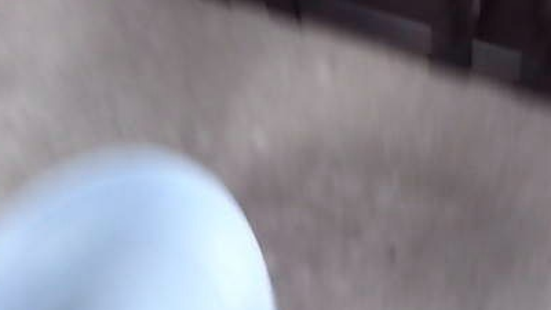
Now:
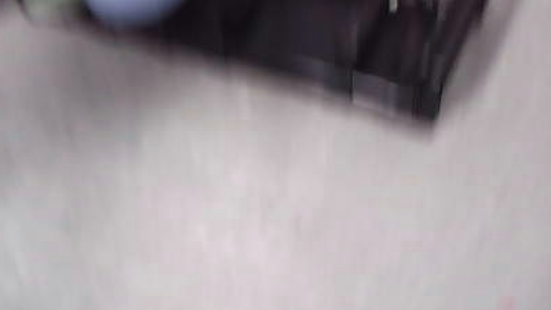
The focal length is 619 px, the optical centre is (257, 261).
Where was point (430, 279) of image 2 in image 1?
out of view
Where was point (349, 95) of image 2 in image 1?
[466, 69]
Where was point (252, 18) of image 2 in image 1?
out of view
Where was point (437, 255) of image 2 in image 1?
out of view
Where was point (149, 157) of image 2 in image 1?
[204, 153]
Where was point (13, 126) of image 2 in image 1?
[49, 108]
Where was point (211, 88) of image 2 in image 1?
[279, 56]
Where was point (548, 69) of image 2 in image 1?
out of view
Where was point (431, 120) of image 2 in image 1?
out of view
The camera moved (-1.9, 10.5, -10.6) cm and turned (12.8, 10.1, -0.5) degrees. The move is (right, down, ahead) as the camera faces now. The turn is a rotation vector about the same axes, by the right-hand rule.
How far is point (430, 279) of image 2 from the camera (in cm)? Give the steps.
Match in image 1: out of view, so can't triangulate
Estimated depth ~ 44.6 cm
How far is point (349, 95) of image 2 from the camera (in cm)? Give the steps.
Match in image 1: (466, 69)
Lens distortion: small
Without the rotation = (466, 69) rotated by (-12.8, -10.1, 0.5) degrees = (345, 219)
Disparity in y = 219 - 95 = 124 px
Pixels from centre = 219 - 261 = -42 px
Depth = (focal length * move down - pixels from centre * move ahead) / disparity = (619 * 10.5 - (-42) * (-10.6)) / 124 = (6499.5 - 445.2) / 124 = 6054.3 / 124 = 48.8 cm
